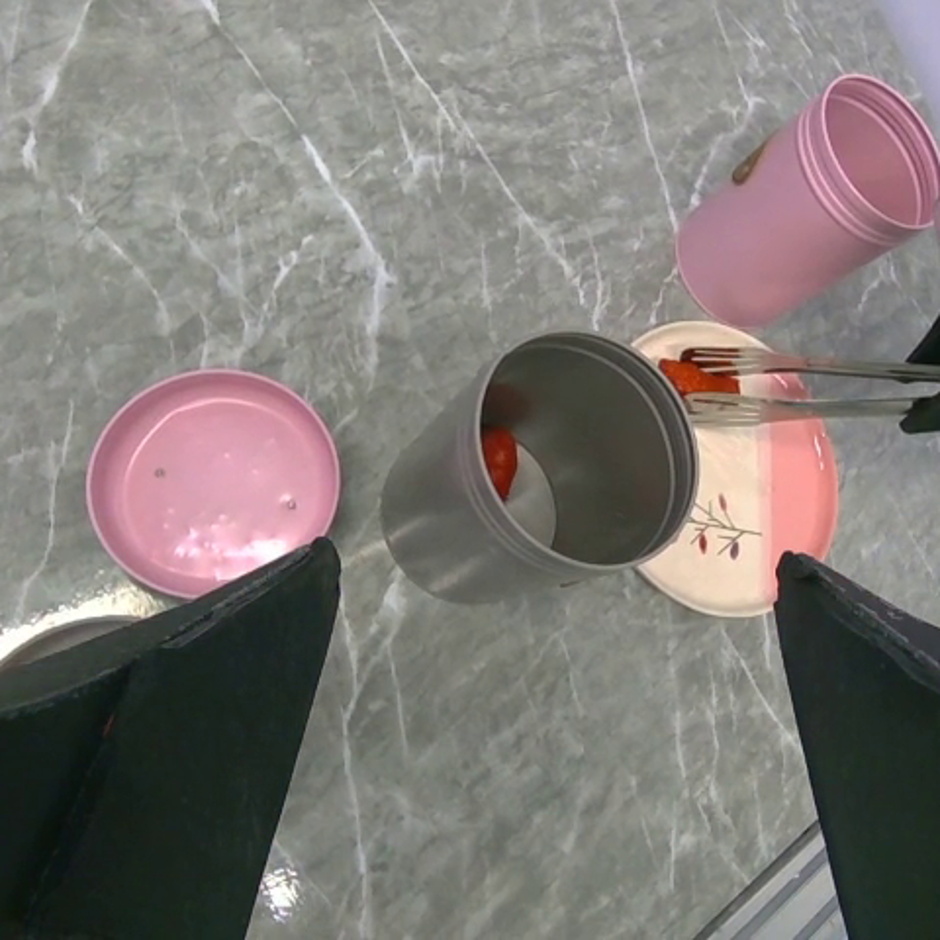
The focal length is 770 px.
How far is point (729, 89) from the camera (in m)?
0.647
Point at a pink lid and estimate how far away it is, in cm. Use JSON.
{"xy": [212, 480], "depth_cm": 38.4}
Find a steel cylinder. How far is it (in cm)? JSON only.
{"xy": [551, 492], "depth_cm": 46.5}
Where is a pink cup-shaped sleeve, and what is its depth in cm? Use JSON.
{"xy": [811, 173], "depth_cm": 45.3}
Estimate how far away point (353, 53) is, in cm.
48.7
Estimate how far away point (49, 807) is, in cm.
7.1
